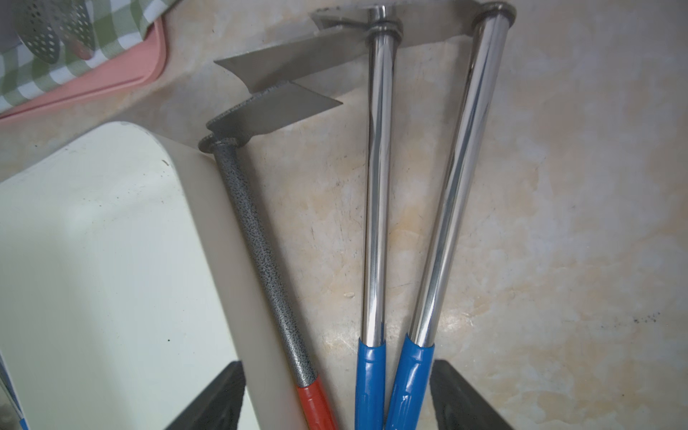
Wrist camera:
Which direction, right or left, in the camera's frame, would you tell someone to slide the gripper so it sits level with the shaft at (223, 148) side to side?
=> Left
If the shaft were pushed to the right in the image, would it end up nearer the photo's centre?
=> Yes
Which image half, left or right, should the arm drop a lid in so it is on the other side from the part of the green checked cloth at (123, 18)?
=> Right
